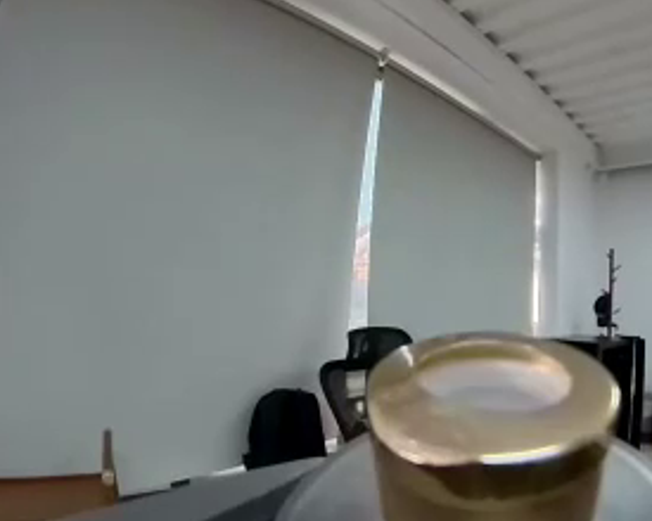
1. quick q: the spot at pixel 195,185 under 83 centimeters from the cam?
No.
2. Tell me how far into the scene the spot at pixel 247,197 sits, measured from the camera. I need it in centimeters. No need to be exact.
Approximately 167 centimeters.
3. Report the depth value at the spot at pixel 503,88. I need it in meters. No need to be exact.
Roughly 2.30 meters from the viewpoint.
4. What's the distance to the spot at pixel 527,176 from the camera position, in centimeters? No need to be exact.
282 centimeters or so.
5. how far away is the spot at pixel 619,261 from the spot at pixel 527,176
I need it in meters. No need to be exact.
Best guess: 1.52 meters.
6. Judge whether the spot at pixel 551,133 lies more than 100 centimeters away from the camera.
Yes.
